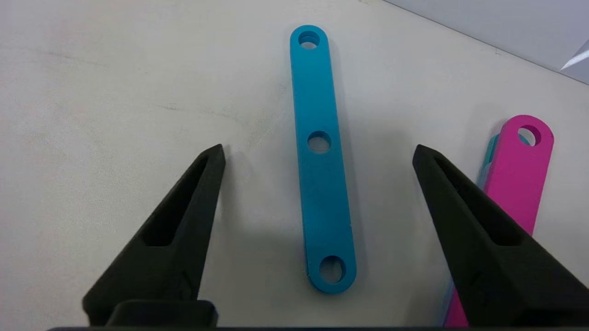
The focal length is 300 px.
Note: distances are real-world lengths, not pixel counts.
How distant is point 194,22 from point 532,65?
16.6 cm

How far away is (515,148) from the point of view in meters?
0.119

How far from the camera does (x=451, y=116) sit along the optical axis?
0.136 metres

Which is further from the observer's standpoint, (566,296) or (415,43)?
(415,43)

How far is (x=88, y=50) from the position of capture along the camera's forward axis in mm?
138

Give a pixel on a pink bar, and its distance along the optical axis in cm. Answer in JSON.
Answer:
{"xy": [515, 184], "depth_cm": 11.5}

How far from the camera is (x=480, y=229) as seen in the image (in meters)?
0.082

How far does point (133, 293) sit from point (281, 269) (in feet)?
0.194

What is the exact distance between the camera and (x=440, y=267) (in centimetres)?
11.7

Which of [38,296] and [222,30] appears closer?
[38,296]

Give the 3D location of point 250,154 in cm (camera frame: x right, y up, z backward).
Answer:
(-2.0, 0.7, -12.7)

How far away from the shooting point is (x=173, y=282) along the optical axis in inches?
2.86

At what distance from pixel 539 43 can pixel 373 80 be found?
0.266 feet

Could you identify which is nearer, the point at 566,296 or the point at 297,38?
the point at 566,296

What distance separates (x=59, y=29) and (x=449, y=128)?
18.8 cm

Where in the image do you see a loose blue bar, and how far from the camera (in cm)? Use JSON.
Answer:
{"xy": [322, 184], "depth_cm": 11.9}

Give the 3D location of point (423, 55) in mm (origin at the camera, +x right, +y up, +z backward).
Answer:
(61, 55, -144)

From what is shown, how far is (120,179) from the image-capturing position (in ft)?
0.401

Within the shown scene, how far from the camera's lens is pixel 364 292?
11.4 cm
